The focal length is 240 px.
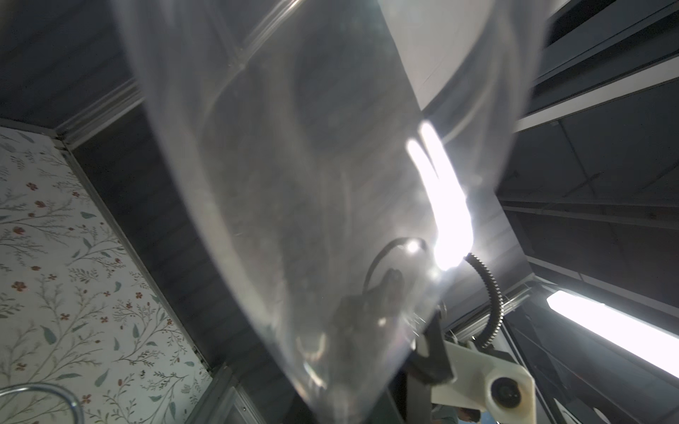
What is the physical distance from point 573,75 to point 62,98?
10.405 feet

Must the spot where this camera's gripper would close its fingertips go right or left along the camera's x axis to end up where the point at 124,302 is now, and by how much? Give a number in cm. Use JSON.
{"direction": "left", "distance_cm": 48.7}

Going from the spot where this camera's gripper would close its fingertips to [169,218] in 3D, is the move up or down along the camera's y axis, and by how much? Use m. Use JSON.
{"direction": "up", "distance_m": 0.035}

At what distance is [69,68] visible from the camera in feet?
1.684

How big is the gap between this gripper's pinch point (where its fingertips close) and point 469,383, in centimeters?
4.6

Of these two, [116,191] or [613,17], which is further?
[613,17]

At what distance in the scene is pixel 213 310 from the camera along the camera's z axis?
2.291ft

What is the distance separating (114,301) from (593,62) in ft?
9.954

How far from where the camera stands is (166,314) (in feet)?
2.020

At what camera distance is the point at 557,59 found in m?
1.868

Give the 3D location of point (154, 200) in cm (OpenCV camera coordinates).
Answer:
(-52.6, -3.1, 67.2)

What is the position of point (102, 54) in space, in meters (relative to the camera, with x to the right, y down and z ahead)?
(-0.528, -0.328, 0.527)

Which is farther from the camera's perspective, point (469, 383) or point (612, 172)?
point (612, 172)

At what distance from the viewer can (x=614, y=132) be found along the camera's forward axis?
6.433ft

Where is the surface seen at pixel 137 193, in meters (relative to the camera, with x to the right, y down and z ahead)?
(-0.572, -0.050, 0.669)

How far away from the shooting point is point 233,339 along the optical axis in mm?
707

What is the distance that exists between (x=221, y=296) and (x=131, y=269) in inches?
8.87

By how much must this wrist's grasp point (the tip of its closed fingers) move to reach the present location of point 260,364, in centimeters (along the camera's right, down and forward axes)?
(-23.7, 37.7, 62.1)

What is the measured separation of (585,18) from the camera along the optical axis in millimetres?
1587

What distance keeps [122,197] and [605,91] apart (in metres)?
2.219

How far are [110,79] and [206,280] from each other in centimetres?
53.5

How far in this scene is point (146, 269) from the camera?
2.188 ft

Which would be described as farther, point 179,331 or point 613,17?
point 613,17

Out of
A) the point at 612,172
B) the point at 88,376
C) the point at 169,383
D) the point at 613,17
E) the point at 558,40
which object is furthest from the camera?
the point at 612,172

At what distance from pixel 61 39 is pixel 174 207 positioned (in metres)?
0.377

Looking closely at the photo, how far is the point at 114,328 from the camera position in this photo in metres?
0.490

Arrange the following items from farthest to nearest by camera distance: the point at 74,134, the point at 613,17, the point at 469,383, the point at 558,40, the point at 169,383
the point at 558,40, the point at 613,17, the point at 74,134, the point at 169,383, the point at 469,383
